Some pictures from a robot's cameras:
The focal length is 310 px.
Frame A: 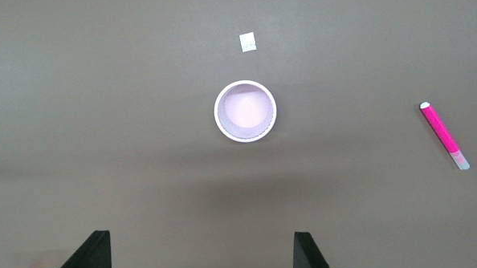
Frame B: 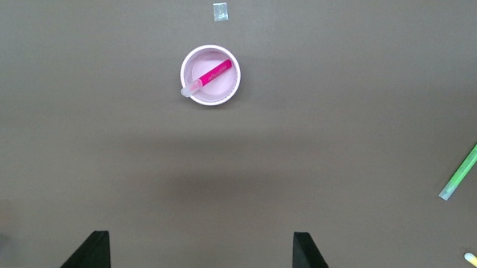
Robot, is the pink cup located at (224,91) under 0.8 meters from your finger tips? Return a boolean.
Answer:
true
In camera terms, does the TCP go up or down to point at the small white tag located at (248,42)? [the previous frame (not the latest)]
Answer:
up
